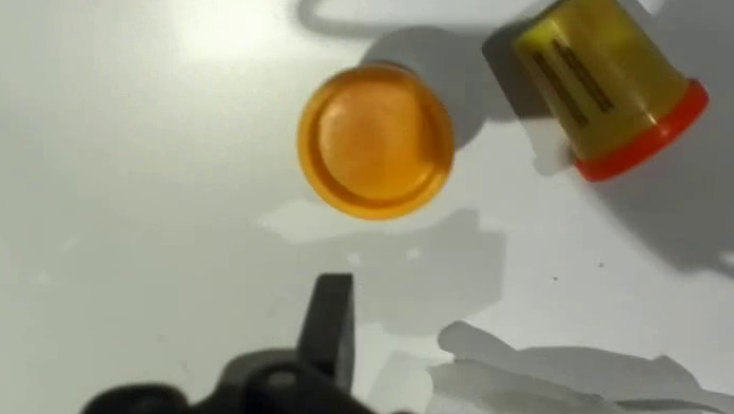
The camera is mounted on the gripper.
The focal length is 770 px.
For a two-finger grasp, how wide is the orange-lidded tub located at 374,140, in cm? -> The breadth of the orange-lidded tub located at 374,140 is about 5 centimetres.
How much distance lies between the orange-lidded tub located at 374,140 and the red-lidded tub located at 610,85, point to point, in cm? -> The estimated distance from the red-lidded tub located at 610,85 to the orange-lidded tub located at 374,140 is 8 centimetres.
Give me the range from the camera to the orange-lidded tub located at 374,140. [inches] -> The orange-lidded tub located at 374,140 has a depth from the camera of 10 inches.
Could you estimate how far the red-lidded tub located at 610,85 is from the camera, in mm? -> The estimated depth of the red-lidded tub located at 610,85 from the camera is 252 millimetres.
